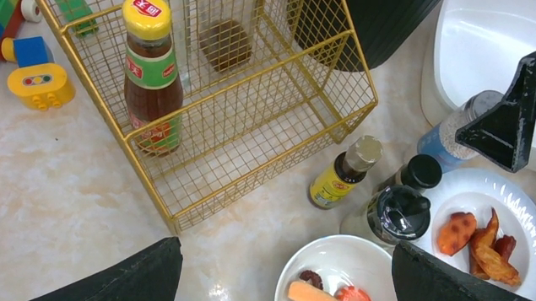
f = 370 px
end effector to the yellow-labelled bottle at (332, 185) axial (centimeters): 19.7
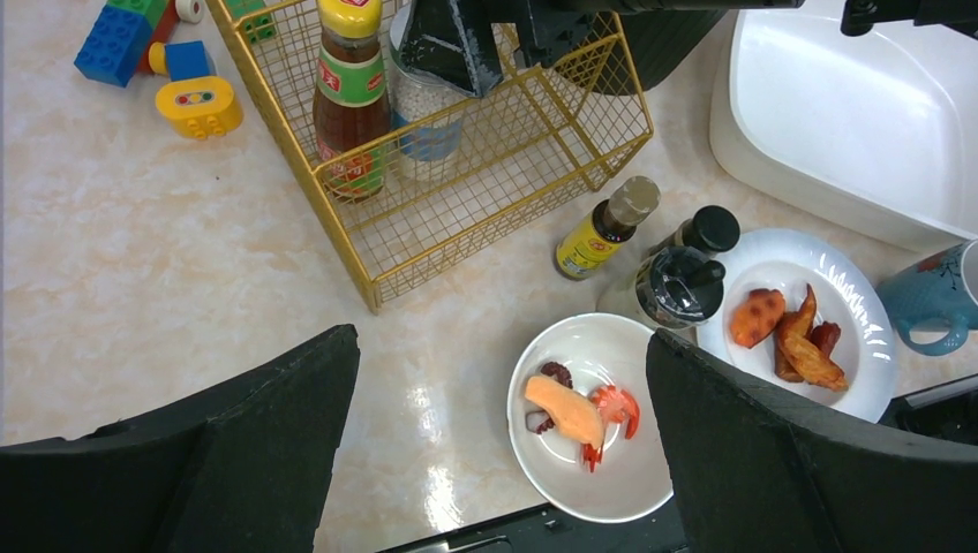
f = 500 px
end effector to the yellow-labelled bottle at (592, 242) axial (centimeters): 19.8
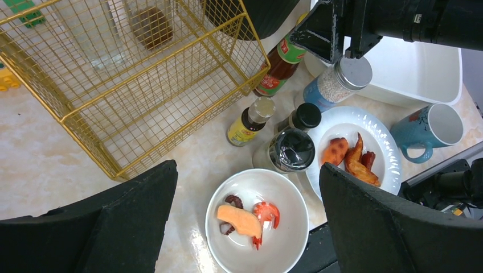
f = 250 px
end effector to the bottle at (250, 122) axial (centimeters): 14.7
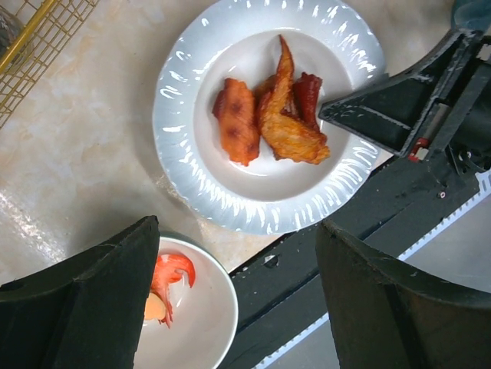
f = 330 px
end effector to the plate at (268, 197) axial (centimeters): 11.0
